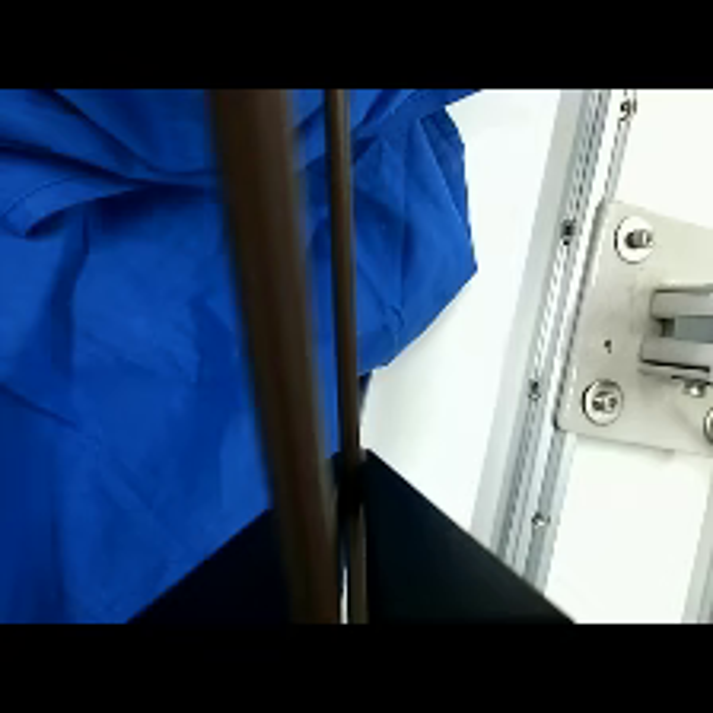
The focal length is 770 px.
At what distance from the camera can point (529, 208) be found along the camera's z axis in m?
0.32

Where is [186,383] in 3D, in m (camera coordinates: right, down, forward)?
(-0.049, 0.005, 0.260)

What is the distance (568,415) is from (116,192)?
197 mm

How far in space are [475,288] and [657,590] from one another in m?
0.18

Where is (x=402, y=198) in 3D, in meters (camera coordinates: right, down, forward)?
(0.024, -0.057, 0.259)

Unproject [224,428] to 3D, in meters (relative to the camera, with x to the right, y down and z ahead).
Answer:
(-0.037, 0.020, 0.260)

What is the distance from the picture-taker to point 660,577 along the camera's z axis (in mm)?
363

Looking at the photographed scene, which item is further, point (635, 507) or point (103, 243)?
point (635, 507)

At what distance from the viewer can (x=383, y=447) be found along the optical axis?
30.3cm

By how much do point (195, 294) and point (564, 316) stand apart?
0.15 meters

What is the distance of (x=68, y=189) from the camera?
226mm

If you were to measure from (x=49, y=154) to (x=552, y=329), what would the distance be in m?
0.20

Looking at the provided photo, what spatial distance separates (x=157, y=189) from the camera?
252 mm

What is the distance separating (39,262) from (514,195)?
18.5cm

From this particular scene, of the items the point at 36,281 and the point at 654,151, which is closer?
the point at 36,281

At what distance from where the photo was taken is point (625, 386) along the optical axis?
32.1 centimetres

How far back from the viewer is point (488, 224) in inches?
12.15

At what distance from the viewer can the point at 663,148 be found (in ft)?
1.08

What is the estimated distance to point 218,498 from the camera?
262 mm

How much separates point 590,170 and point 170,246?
0.18m
